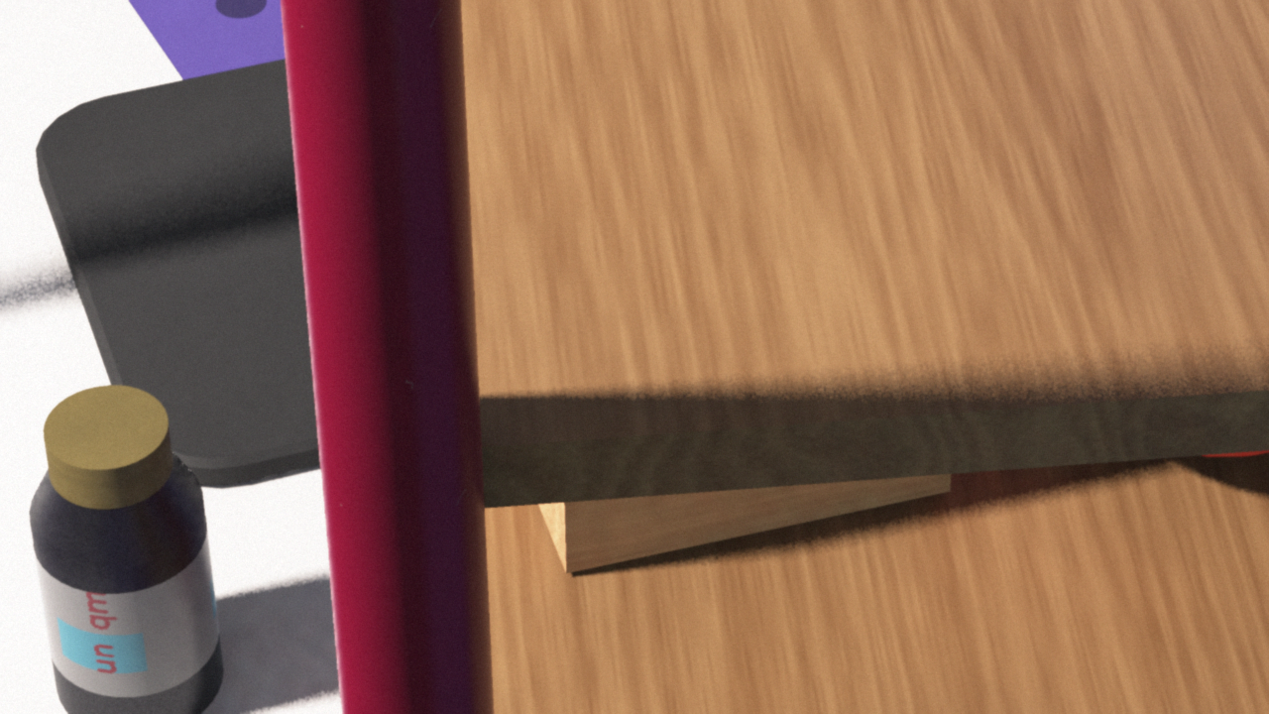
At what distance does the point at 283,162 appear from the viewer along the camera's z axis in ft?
3.593

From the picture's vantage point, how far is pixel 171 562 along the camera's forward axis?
90.6cm

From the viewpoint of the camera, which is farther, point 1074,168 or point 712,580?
point 712,580

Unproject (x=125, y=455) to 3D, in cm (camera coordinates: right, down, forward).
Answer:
(-12.1, 2.3, 89.0)

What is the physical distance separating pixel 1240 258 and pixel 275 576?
0.505 meters

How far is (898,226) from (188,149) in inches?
23.84

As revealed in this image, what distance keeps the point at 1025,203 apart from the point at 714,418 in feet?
0.205

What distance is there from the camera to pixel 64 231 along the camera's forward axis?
3.522 feet

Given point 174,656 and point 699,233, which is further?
point 174,656

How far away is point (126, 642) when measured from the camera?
0.916 m

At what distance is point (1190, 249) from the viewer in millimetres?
516

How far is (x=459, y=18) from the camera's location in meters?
0.437

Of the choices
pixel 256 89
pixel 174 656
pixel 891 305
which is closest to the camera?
pixel 891 305

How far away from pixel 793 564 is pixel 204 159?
0.420m

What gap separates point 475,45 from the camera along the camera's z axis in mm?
552

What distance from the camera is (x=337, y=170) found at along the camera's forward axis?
442 mm

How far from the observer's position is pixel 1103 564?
0.719m

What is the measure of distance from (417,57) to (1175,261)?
0.130 meters

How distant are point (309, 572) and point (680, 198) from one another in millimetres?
474

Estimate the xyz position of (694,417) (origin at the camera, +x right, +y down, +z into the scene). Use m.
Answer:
(0.008, 0.008, 0.491)

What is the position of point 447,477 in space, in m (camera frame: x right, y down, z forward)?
(-0.024, 0.015, 0.478)

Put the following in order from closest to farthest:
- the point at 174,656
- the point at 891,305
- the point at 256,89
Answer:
the point at 891,305 < the point at 174,656 < the point at 256,89

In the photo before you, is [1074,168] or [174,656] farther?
[174,656]
